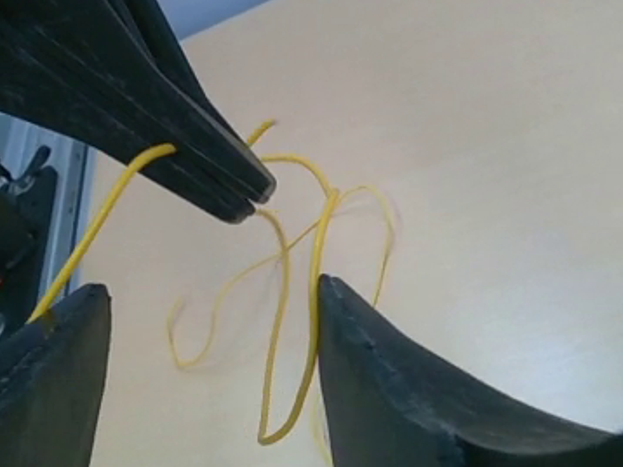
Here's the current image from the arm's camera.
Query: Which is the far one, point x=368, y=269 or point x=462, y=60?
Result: Point x=462, y=60
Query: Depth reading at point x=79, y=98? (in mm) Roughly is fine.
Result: Approximately 135 millimeters
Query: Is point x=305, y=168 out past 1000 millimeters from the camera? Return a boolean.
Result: False
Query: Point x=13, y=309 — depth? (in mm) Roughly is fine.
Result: Approximately 546 millimeters
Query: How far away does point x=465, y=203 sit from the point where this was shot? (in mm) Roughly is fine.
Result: Approximately 455 millimeters
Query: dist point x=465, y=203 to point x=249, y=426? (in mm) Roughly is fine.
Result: Approximately 195 millimeters
